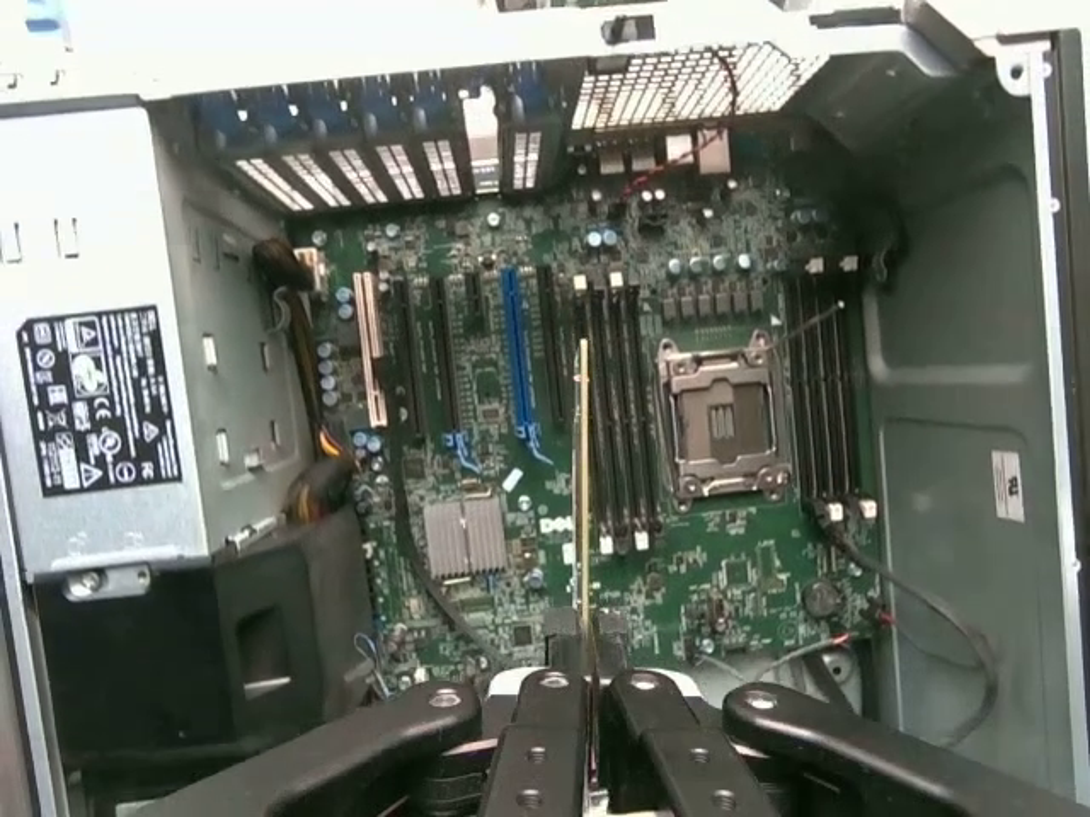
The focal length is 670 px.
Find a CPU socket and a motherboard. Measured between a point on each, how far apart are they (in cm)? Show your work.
CPU socket: pixel (724, 412), depth ≈ 39.2 cm
Motherboard: pixel (709, 288), depth ≈ 38.9 cm
Gap across the image ≈ 7.3 cm
Depth gap = 39.2 - 38.9 = 0.3 cm
Straight-line distance = √(gap across the image² + depth gap²) = √(7.3² + 0.3²) = 7.3 cm
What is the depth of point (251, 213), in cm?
32.3
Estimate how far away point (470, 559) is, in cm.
38.3
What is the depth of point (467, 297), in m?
0.379
